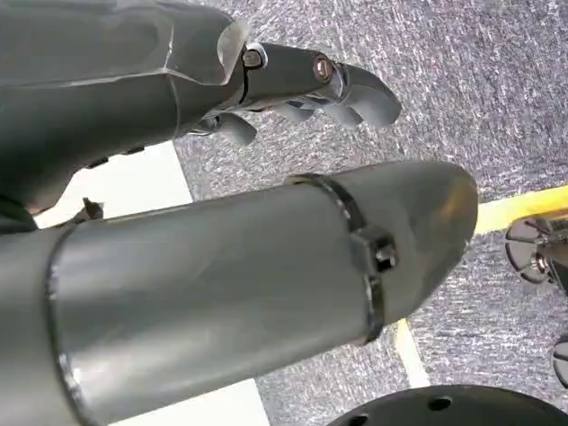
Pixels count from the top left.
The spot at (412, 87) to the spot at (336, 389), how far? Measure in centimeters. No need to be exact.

Approximately 65 centimeters.

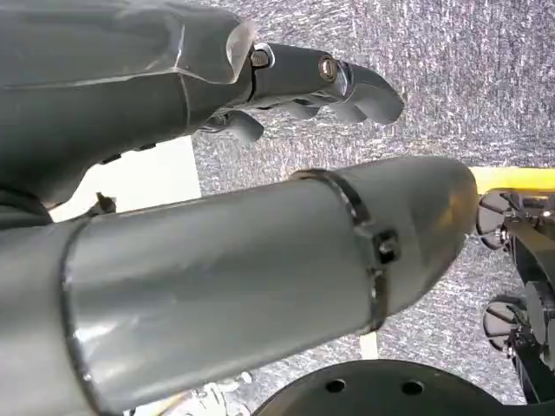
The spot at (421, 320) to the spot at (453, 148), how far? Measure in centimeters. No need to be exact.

Approximately 32 centimeters.

